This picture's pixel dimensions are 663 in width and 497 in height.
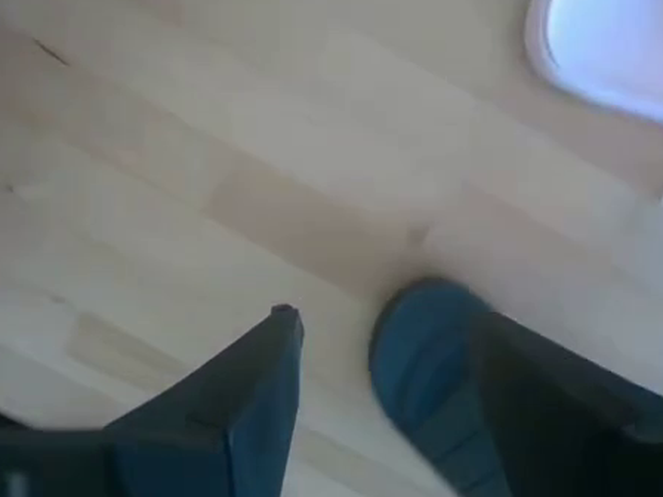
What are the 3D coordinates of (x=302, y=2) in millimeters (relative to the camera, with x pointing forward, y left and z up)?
(278, 17, 145)

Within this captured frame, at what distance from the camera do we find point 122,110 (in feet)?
0.971

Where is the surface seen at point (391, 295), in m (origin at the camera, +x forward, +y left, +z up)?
(0.298, -0.038, -0.029)

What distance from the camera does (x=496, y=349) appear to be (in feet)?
0.296

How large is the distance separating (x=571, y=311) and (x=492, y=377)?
23.2cm

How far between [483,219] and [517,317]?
0.066 metres

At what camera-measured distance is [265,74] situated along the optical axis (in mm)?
286

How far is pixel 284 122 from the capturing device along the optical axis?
28.9 centimetres

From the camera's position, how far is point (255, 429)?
0.059 metres

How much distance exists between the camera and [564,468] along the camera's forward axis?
0.230 ft

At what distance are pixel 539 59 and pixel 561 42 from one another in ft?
0.048

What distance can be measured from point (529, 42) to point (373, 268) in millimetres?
161

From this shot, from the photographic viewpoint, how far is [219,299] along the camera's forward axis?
0.308 meters

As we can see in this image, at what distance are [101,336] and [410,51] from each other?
0.267 metres

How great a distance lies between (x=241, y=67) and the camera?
0.286 metres

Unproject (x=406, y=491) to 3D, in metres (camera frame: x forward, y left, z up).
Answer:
(0.316, -0.050, -0.163)

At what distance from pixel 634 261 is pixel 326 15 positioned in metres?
0.238

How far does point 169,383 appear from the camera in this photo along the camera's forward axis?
31.9 cm
